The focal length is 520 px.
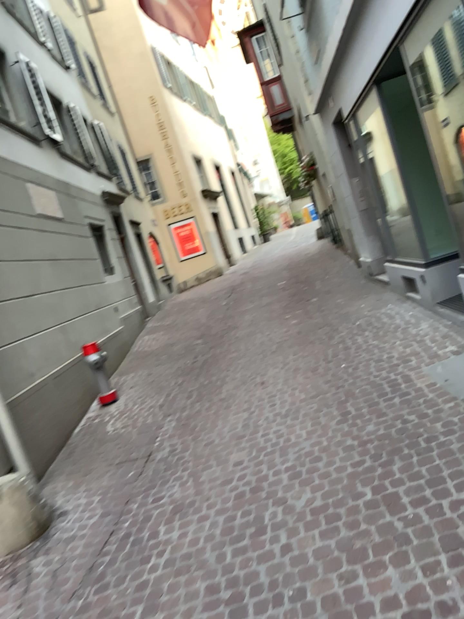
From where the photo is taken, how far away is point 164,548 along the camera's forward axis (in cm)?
295

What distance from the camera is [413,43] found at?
382 cm

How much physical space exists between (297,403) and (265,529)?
64.1 inches

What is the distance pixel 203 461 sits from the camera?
3.86 m

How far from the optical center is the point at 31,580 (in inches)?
123

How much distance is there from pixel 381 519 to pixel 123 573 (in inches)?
58.2

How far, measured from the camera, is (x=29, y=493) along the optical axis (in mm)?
3693

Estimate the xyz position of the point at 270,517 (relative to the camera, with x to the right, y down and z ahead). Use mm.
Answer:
(205, 1135, 2807)

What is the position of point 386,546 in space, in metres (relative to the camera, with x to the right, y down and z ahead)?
(0.67, 1.03, 2.24)

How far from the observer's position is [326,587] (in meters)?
2.16

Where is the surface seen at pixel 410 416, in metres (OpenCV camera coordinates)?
(1.12, 0.68, 3.27)

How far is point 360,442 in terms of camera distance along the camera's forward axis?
3189 millimetres

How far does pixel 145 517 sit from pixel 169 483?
0.37 meters

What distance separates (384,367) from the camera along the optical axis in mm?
4289

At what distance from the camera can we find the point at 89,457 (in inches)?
186
